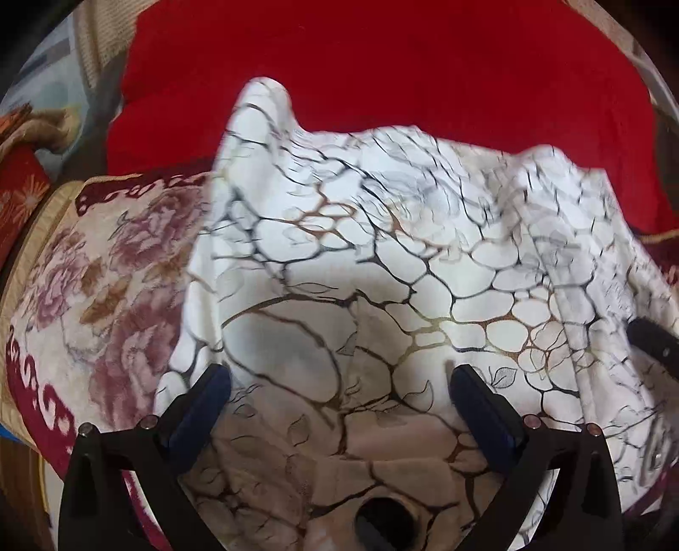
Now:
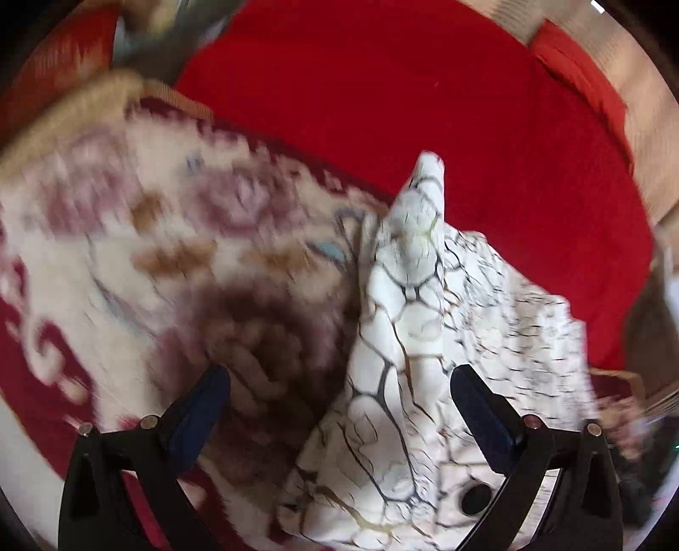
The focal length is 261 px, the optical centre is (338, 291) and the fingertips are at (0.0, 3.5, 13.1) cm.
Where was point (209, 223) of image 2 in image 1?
[127, 263]
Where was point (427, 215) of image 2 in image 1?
[227, 150]
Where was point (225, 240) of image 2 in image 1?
[137, 270]
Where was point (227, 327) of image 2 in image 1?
[134, 338]
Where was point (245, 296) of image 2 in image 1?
[144, 307]
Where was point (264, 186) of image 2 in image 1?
[171, 207]
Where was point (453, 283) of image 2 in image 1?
[337, 192]
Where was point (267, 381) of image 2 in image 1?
[151, 375]
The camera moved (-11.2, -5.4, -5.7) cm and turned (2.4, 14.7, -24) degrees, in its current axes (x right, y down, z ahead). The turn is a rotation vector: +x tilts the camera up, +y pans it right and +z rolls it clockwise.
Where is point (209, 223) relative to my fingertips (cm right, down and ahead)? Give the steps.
Match in image 1: (127, 263)
Lens distortion: too large to triangulate
Estimated depth ≈ 19.7 cm
Right of the camera ≈ -11.0 cm
Down from the camera ≈ -5.8 cm
From the fingertips = (right, down, depth) − fingertips = (-11.0, -5.8, 19.7) − (0.0, 3.5, 13.1) = (-11.0, -9.3, 6.6) cm
Between the fingers? no
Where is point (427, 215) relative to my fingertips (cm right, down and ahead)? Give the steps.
Match in image 1: (227, 150)
Lens distortion: large, but it has little effect on this depth
Without the rotation = (227, 150) rotated by (-2.4, -14.7, 24) degrees = (220, 98)
Shift in x = 220 − 427 = -207 px
Pixels from centre = 220 − 338 = -118 px
Depth = (focal length × move right − pixels from centre × move ahead) / shift = (261 × (-11.2) − (-118) × (-5.7)) / (-207) = (-2923.2 − 672.6) / (-207) = -3595.8 / (-207) = 17.4 cm
Right of the camera ≈ 6.4 cm
Down from the camera ≈ -5.4 cm
From the fingertips = (right, down, depth) − fingertips = (6.4, -5.4, 17.4) − (0.0, 3.5, 13.1) = (6.4, -8.9, 4.3) cm
Between the fingers? no
